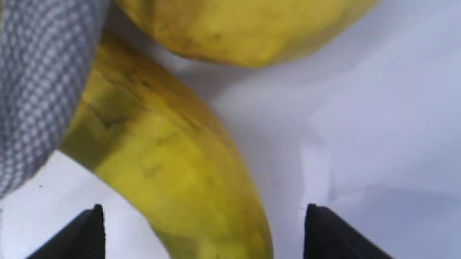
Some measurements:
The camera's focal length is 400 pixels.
- Putting the banana at column 165, row 174 and the grey strap at column 34, row 91 in a lunchbox without changing their sideways order in the image, on which side does the banana at column 165, row 174 end up: left or right? Answer in JSON.
- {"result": "right"}
- If a line-scan sensor read this frame column by column starting from the right edge, which would it capture first, the grey strap at column 34, row 91 or the banana at column 165, row 174? Answer in JSON.
- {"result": "the banana"}
